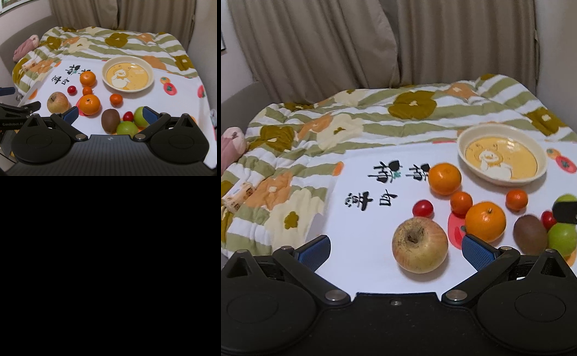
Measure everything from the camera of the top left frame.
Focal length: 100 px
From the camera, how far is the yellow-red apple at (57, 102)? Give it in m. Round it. 0.26 meters
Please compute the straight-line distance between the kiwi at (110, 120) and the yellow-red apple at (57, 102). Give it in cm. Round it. 15 centimeters
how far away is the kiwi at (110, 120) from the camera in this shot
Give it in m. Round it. 0.24 meters
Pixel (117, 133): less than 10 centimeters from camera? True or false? False
